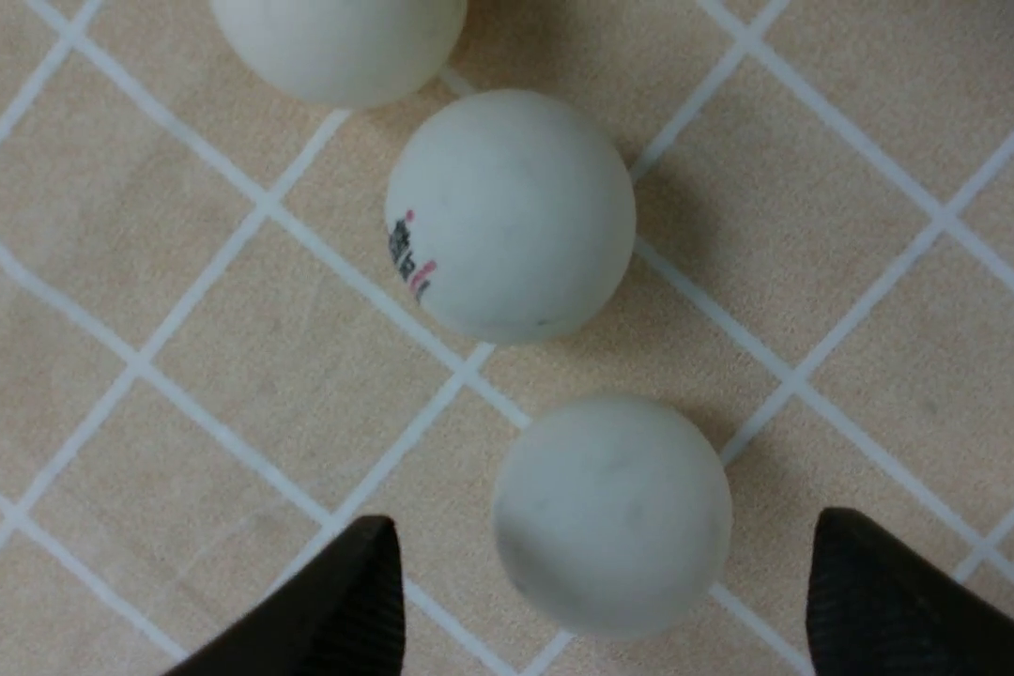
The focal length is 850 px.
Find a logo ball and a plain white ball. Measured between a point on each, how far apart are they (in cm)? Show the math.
Logo ball: at (510, 216), depth ≈ 11.9 cm
Plain white ball: at (613, 511), depth ≈ 12.8 cm
Offset in the image plane ≈ 4.5 cm
Depth offset = 12.8 − 11.9 = 0.9 cm
Straight-line distance = √(offset in the image plane² + depth offset²) = √(4.5² + 0.9²) = 4.6 cm
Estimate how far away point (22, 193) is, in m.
0.159
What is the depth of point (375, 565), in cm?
10.4
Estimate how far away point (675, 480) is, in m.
0.130
